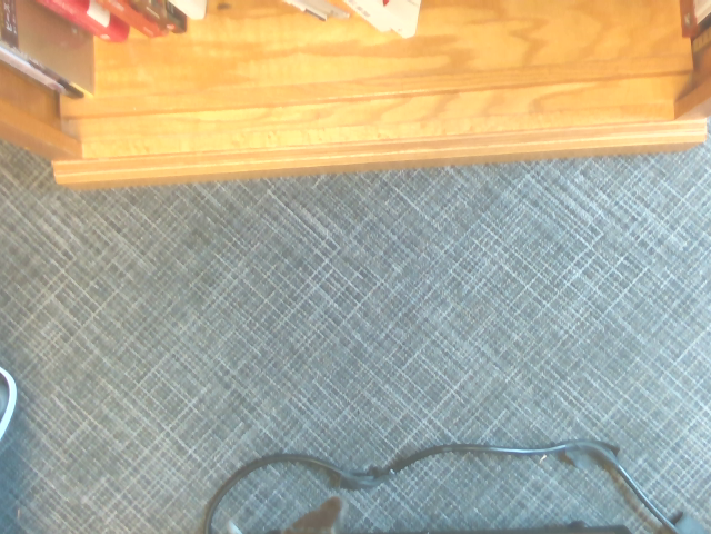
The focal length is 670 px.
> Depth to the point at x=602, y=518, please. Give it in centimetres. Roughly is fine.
36 cm
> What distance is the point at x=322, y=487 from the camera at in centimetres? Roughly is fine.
36 cm
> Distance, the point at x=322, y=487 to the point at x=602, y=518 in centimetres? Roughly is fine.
15 cm
